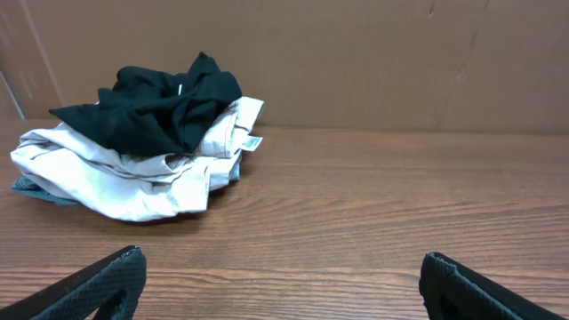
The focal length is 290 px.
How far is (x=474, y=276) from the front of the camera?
2.92 inches

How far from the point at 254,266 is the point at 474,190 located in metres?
0.361

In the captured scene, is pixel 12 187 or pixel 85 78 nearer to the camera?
pixel 12 187

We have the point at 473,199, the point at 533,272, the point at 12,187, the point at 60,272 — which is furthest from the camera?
the point at 473,199

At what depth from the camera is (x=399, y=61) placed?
0.555 m

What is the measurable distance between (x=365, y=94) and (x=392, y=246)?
0.349m

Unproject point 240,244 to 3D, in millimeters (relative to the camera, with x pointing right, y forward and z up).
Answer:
(-51, 330, -95)

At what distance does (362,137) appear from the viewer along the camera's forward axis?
0.597 m

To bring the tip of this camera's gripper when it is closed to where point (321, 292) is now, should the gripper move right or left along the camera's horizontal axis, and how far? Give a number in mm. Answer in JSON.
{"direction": "right", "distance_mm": 36}

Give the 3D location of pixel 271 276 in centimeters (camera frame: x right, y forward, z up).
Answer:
(-1.4, 29.3, -11.8)

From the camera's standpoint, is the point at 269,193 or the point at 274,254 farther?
the point at 269,193

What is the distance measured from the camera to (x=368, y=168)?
1.607ft

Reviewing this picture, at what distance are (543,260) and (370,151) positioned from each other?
0.942ft

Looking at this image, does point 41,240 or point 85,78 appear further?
point 85,78

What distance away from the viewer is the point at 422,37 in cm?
53.1

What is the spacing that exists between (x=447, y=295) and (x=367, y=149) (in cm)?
48.5

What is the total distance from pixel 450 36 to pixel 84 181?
0.626m

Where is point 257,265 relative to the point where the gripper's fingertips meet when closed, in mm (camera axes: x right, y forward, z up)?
(-29, 210, -77)

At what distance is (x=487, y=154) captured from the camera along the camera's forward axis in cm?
55.8

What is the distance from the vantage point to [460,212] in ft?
1.303

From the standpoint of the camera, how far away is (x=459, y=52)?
54.9 cm

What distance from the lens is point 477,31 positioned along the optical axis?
530 mm

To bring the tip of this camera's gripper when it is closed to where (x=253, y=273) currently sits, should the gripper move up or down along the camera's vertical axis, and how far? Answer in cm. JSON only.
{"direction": "down", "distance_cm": 8.2}

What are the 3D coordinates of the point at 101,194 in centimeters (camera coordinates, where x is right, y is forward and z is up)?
(-20.7, 32.3, -3.8)

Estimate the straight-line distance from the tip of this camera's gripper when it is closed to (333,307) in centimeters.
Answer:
20.6

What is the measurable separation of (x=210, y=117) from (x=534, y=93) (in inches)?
26.53

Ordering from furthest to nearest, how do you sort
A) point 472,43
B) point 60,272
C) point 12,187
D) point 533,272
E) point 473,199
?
point 472,43 > point 473,199 > point 12,187 > point 533,272 > point 60,272
